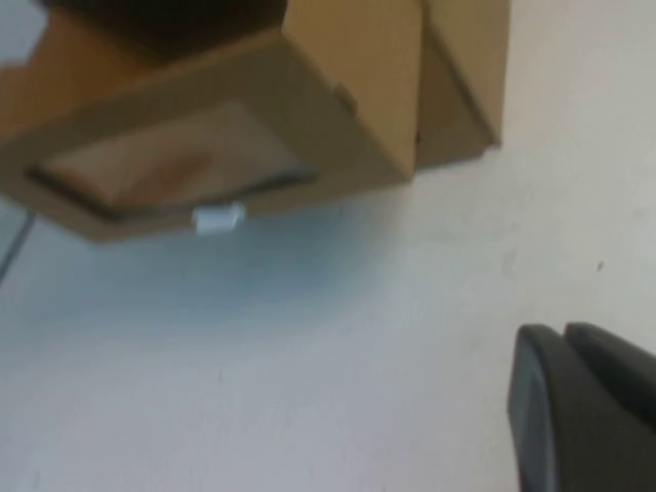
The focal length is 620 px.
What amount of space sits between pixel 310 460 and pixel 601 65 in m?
0.411

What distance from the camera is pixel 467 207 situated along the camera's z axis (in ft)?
1.648

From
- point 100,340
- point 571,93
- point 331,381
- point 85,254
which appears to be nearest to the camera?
point 331,381

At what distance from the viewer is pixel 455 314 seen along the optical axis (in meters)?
0.438

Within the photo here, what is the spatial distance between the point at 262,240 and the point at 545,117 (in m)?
0.282

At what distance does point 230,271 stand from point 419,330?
0.234 meters

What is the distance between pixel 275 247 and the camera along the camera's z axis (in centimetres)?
59.8

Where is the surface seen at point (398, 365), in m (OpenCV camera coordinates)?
(0.056, 0.075, 0.435)

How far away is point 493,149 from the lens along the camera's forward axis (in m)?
0.533

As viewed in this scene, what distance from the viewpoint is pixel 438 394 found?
15.93 inches

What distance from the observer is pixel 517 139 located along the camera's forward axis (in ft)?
1.730

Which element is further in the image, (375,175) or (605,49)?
(605,49)

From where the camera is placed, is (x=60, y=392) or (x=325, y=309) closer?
(x=325, y=309)

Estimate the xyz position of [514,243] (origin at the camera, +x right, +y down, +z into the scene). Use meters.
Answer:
(0.143, -0.012, 0.453)

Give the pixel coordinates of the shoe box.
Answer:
(350, 103)

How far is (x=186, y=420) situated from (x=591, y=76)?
0.448 metres

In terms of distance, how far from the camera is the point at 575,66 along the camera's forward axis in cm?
55.5

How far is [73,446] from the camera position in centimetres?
55.7
